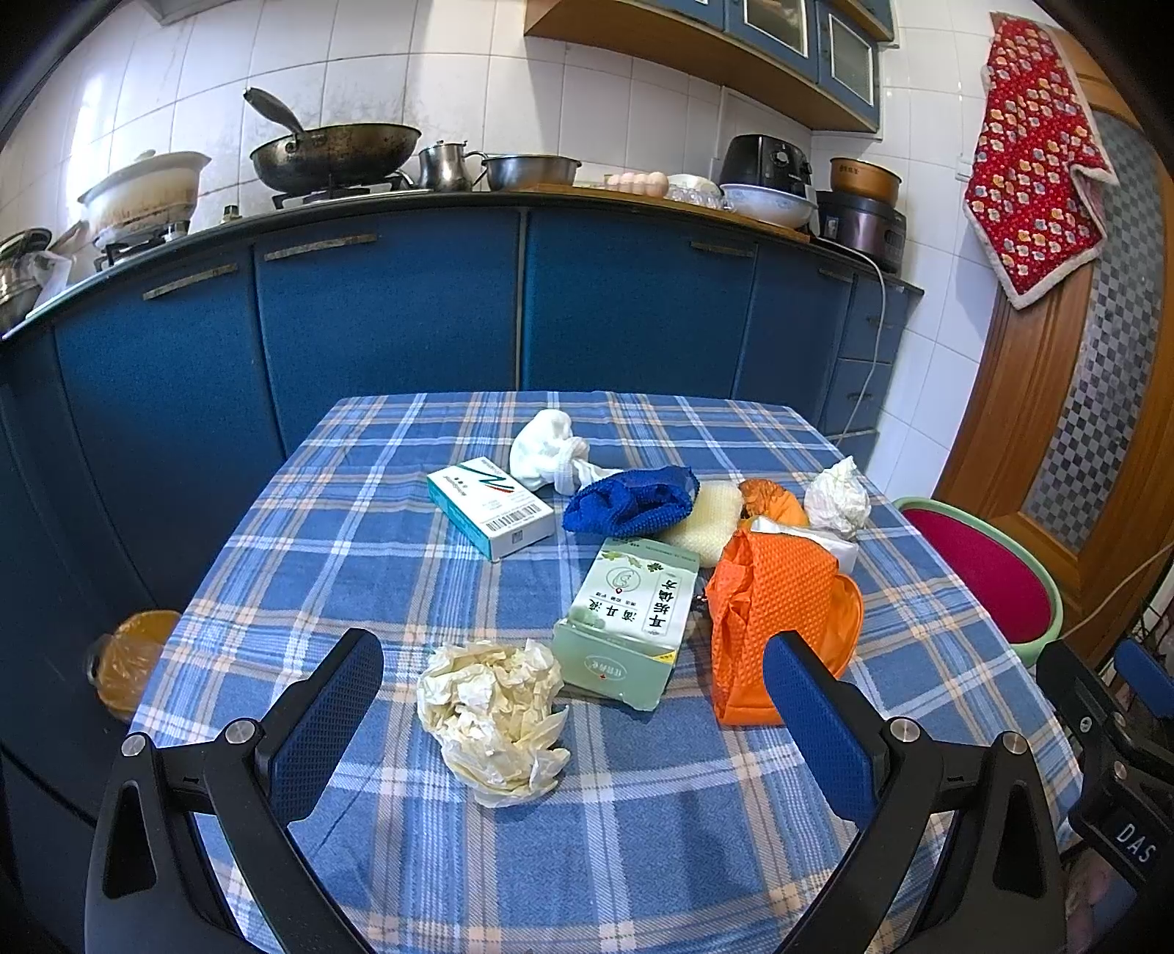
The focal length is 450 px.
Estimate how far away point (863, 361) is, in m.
1.05
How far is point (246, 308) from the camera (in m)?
0.44
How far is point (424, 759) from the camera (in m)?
0.16
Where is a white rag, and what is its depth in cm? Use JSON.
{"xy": [544, 455], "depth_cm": 31.5}
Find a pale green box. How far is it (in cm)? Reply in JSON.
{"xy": [617, 641], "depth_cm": 19.8}
